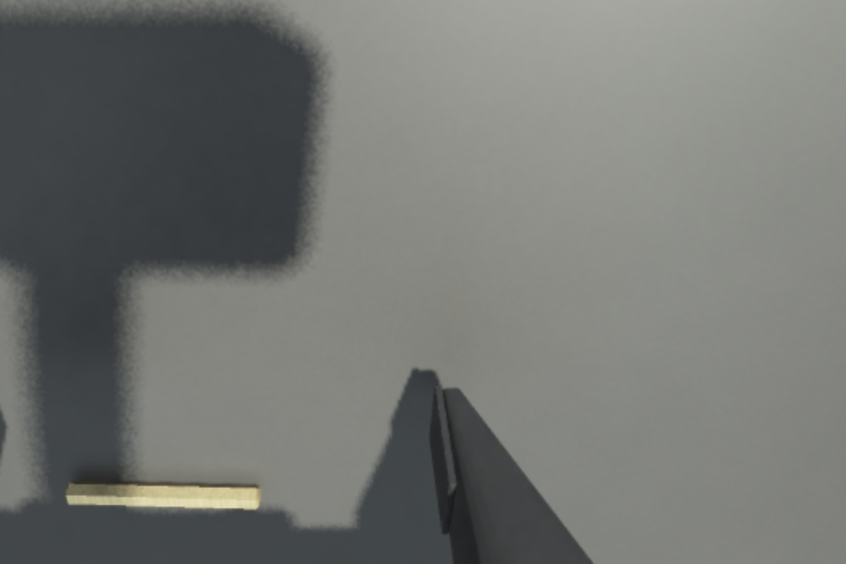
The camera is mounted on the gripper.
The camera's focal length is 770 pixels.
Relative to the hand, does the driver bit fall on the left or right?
left

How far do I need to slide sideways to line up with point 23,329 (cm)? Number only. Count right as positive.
-2.8

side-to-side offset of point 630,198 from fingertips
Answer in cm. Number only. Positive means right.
5.8

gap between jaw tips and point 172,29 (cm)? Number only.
5.3

